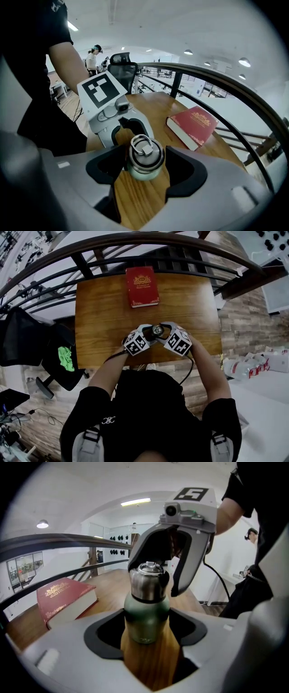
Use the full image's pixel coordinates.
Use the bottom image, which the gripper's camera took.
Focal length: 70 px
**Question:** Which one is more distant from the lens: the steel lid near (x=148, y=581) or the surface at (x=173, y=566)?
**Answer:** The surface at (x=173, y=566).

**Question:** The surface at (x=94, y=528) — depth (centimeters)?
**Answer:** 243.1 cm.

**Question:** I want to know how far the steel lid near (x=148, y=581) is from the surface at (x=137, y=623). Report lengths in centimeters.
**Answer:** 6.2 cm.

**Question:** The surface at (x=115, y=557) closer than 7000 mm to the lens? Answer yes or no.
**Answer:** Yes.

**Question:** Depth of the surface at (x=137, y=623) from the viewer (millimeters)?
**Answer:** 80 mm.

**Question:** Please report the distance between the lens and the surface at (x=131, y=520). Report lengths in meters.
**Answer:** 2.708 m.

